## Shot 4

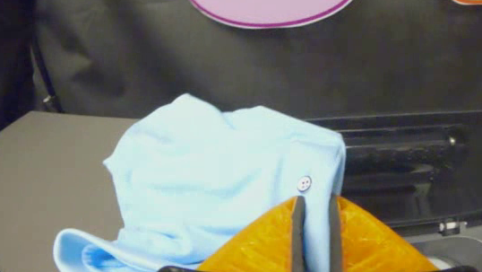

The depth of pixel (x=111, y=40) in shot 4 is 44.9 cm.
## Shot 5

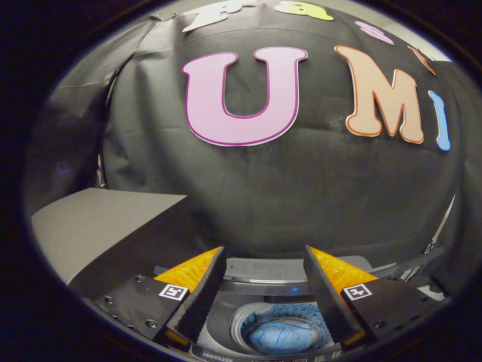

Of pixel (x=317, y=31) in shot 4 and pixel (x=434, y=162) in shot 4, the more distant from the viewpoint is pixel (x=317, y=31) in shot 4.
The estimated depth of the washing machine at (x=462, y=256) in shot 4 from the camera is 29.2 cm.
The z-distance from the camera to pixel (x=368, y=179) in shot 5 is 32.6 cm.
